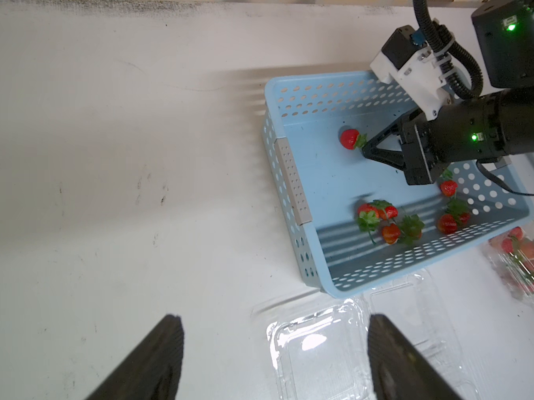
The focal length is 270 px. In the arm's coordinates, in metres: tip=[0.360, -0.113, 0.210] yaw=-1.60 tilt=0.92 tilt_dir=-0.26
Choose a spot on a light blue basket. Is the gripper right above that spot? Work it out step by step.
Light blue basket: pixel (326, 178)
Where the gripper would land: (222, 311)
Gap right in the picture ≈ 0.122 m
Gap up in the picture ≈ 0.147 m
Picture right, in the arm's axes = (cos(yaw), sin(yaw)) = (cos(-1.60), sin(-1.60)) = (-0.029, -1.000)
Picture up, in the arm's axes = (-sin(yaw), cos(yaw)) = (1.000, -0.029)
Move = gap right × picture right + gap up × picture up = 0.122 × (-0.029, -1.000) + 0.147 × (1.000, -0.029) = (0.143, -0.126) m
New position = tip + move = (0.360, -0.113) + (0.143, -0.126) = (0.503, -0.239) m
Distance to move = √(0.143² + (-0.126)²) = 0.191 m
Lined up (within 0.02 m)? 0.191 ≥ 0.02, so no
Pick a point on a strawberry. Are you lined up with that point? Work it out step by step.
Strawberry: pixel (352, 140)
Where the gripper would land: (222, 311)
Gap right in the picture ≈ 0.159 m
Gap up in the picture ≈ 0.198 m
Picture right, in the arm's axes = (cos(yaw), sin(yaw)) = (cos(-1.60), sin(-1.60)) = (-0.029, -1.000)
Picture up, in the arm's axes = (-sin(yaw), cos(yaw)) = (1.000, -0.029)
Move = gap right × picture right + gap up × picture up = 0.159 × (-0.029, -1.000) + 0.198 × (1.000, -0.029) = (0.193, -0.165) m
New position = tip + move = (0.360, -0.113) + (0.193, -0.165) = (0.553, -0.278) m
Distance to move = √(0.193² + (-0.165)²) = 0.254 m
Lined up (within 0.02 m)? 0.254 ≥ 0.02, so no
